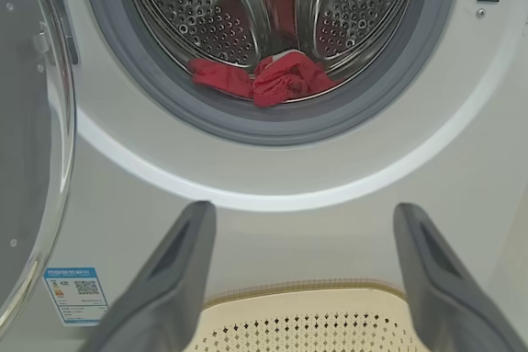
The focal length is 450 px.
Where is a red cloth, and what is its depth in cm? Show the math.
Pixel: (290, 77)
Edges: (204, 85), (326, 74)
Span in pixels = √((326 − 204)² + (85 − 74)²) = 122 px
Physical span ≈ 13.7 cm
Depth = focal length × physical span ÷ span in pixels = 450 × 13.7 ÷ 122 = 50.5 cm
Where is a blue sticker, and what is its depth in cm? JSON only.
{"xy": [74, 284], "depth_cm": 51.9}
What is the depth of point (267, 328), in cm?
50.1
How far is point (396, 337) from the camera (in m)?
0.501
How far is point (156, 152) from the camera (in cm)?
45.5
